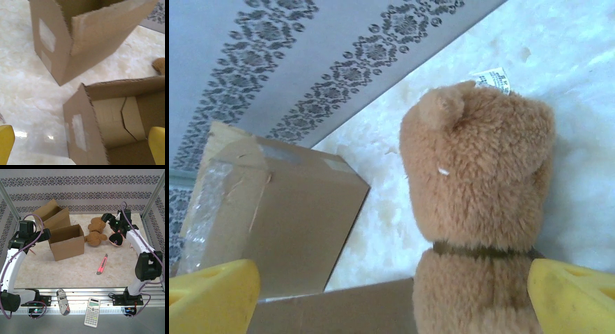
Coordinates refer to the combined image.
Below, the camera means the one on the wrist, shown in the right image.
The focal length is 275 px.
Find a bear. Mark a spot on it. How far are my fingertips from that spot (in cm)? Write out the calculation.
Where the fingertips would meet: at (393, 273), depth ≈ 9.3 cm
Bear: at (476, 209), depth ≈ 19.3 cm
Forward = object depth − fingertip depth = 19.3 − 9.3 = 10.0 cm
Right of the fingertips ≈ 5.8 cm
Down from the fingertips ≈ -0.7 cm
Total distance = √(forward² + right² + down²) = √(10.0² + 5.8² + (-0.7)²) = 11.6 cm
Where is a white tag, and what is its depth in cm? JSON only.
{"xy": [490, 78], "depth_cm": 20.8}
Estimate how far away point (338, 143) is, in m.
0.567
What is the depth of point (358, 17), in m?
0.346
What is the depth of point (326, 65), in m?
0.416
